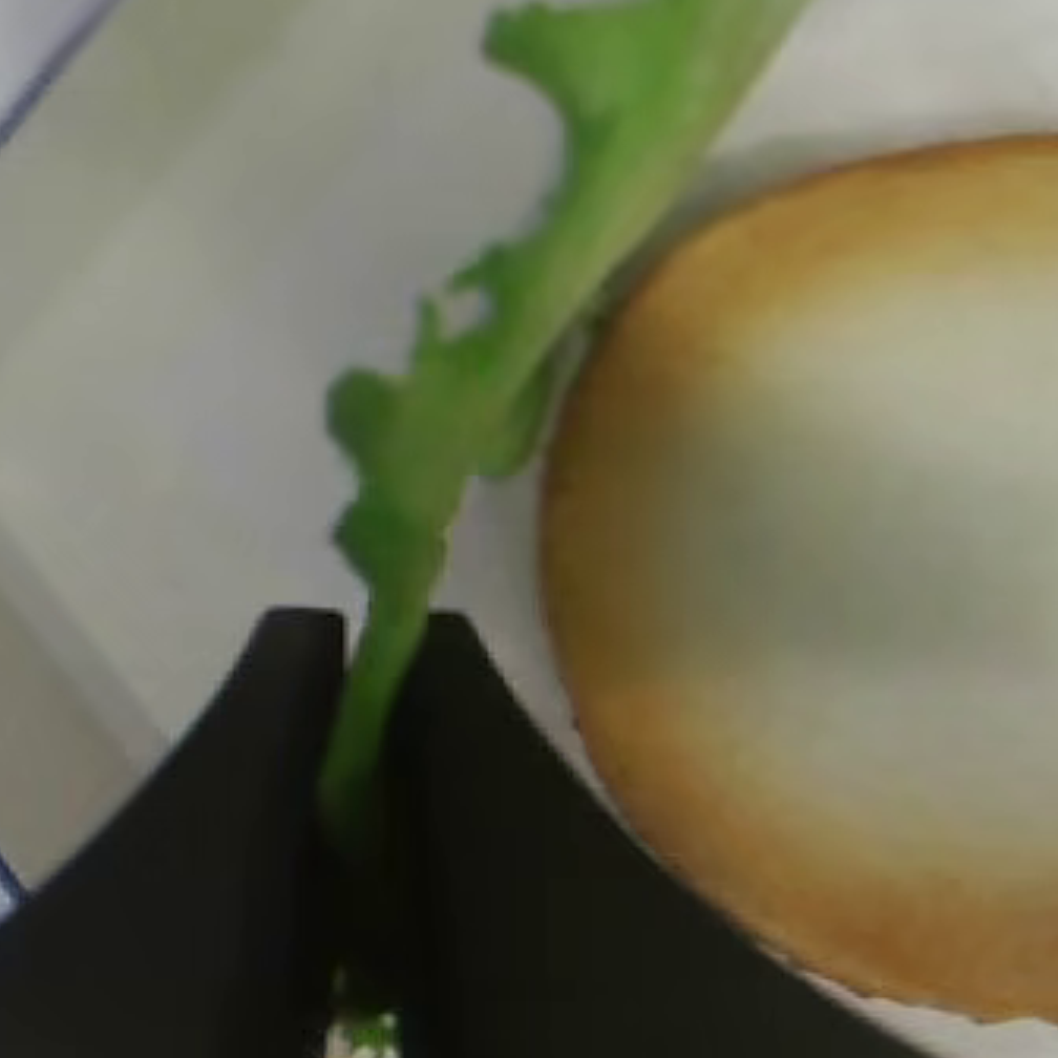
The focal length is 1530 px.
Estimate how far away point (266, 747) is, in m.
0.09
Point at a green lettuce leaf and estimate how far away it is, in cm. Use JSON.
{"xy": [631, 177], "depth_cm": 14.0}
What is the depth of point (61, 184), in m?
0.22
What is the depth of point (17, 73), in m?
0.24
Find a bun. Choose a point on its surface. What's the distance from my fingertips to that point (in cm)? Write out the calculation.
Where the fingertips would meet: at (381, 692), depth ≈ 12.2 cm
Bun: at (977, 584), depth ≈ 16.3 cm
Ahead = object depth - fingertip depth = 16.3 - 12.2 = 4.1 cm
Right of the fingertips ≈ 6.3 cm
Down from the fingertips ≈ -0.3 cm
Total distance = √(ahead² + right² + down²) = √(4.1² + 6.3² + (-0.3)²) = 7.5 cm
